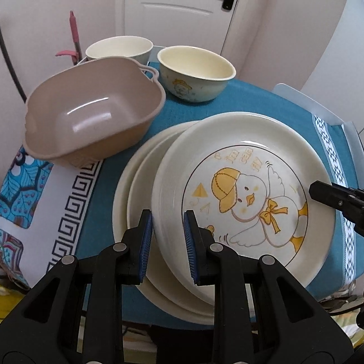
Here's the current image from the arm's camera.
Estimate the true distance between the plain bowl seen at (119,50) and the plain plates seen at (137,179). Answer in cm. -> 26.5 centimeters
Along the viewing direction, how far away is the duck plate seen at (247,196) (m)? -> 0.140 meters
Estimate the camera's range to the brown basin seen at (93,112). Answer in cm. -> 18.4 centimeters
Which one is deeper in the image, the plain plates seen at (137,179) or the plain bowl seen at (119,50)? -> The plain bowl
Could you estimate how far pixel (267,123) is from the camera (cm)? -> 14.1 centimeters
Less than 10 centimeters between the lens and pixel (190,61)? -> No
